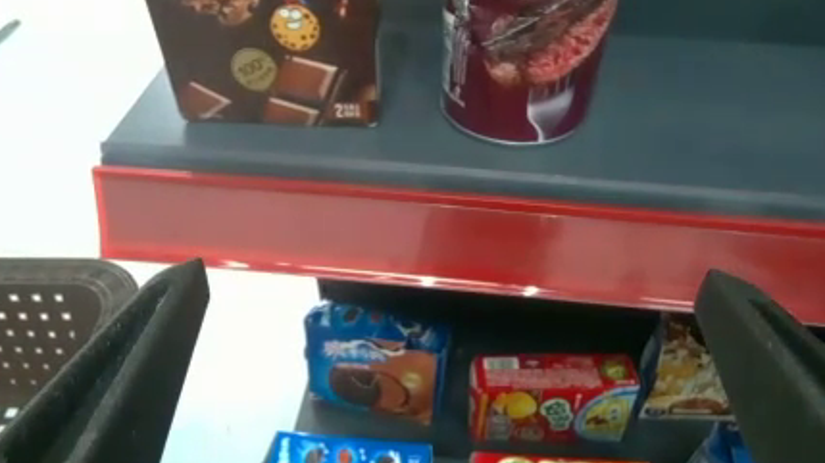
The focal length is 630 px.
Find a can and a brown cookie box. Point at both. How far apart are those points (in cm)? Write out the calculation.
Can: at (527, 16), depth ≈ 22.9 cm
Brown cookie box: at (268, 29), depth ≈ 24.7 cm
Gap across the image ≈ 9.9 cm
Depth gap = 24.7 - 22.9 = 1.8 cm
Straight-line distance = √(gap across the image² + depth gap²) = √(9.9² + 1.8²) = 10.1 cm
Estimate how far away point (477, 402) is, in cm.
57.4
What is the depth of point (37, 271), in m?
0.30
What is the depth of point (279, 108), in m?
0.27
